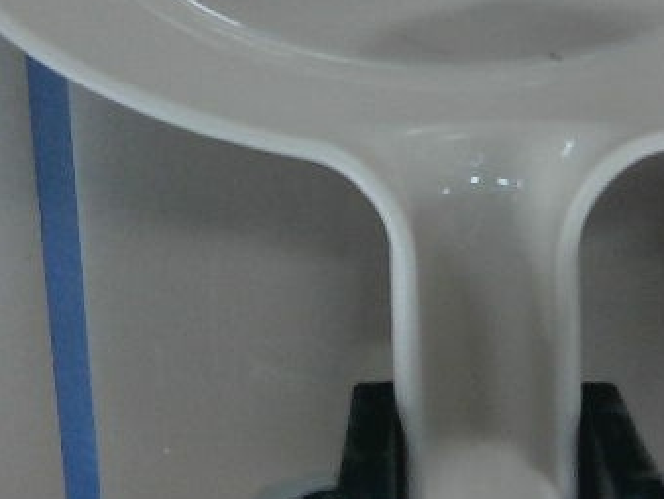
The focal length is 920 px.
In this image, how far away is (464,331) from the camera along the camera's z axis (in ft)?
0.508

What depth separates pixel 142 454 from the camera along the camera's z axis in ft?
0.836

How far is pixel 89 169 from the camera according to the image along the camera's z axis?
0.769ft

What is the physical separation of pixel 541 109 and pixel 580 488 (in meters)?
0.079

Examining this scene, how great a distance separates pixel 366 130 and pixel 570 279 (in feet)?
0.145

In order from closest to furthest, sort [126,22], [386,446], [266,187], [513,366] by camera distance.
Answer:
[386,446]
[513,366]
[126,22]
[266,187]

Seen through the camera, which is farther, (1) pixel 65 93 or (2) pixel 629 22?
(1) pixel 65 93

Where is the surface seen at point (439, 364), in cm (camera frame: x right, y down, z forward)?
(1.8, 1.9, 15.4)

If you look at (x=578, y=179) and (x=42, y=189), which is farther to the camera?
(x=42, y=189)

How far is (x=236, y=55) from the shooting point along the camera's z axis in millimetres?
200

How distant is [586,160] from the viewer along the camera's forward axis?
6.02 inches

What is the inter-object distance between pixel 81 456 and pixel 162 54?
0.125m

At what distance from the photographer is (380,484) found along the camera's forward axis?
124mm

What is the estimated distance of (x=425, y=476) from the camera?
0.152 meters

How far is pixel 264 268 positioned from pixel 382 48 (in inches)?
2.57

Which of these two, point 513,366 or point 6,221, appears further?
point 6,221

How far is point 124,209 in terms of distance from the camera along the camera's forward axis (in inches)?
9.29

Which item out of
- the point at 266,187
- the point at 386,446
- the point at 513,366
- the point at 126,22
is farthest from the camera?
the point at 266,187

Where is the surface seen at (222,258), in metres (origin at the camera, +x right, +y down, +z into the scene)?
(-0.027, 0.002, 0.236)

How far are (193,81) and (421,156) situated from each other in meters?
0.046

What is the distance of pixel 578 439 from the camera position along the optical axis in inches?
5.67

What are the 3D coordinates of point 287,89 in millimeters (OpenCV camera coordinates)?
(-9, -33, 187)

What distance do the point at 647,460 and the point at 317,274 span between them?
0.397 ft
